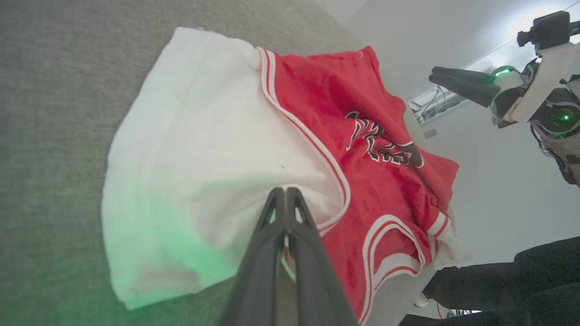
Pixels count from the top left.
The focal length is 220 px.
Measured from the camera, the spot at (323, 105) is 0.19 m away.
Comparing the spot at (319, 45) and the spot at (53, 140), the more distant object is the spot at (319, 45).
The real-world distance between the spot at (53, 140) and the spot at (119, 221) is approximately 0.04 m.
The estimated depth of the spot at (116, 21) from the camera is 0.11 m.
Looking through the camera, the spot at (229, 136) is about 0.12 m away.
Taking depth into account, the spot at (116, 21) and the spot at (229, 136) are 0.08 m apart.
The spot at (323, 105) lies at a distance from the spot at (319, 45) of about 0.12 m.
